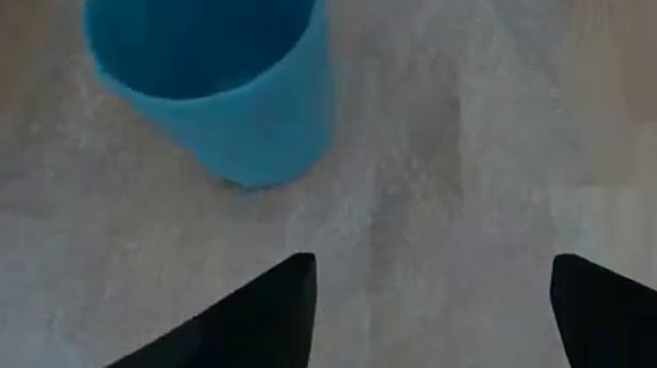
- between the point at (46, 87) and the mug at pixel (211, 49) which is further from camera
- The point at (46, 87)
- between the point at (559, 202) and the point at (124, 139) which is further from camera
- The point at (124, 139)
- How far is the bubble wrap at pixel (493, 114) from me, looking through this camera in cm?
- Around 26.5cm
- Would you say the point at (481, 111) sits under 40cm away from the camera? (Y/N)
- Y
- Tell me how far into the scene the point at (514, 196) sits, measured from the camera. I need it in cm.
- Around 24.8cm
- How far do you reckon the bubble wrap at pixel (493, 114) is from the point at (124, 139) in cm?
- Around 19.3cm
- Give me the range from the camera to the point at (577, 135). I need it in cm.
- Around 25.4cm
